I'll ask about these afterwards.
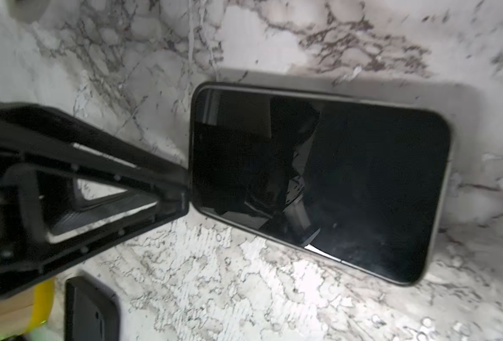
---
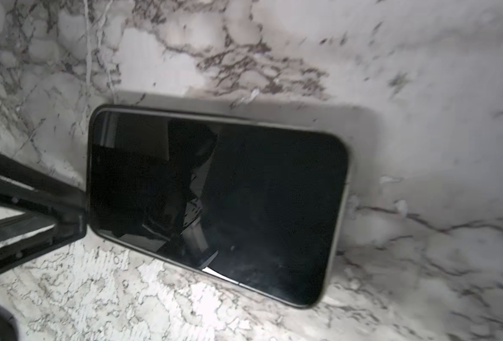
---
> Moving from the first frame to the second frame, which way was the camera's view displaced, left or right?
right
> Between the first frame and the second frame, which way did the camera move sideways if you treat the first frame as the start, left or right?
right
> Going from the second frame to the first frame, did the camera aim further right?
no
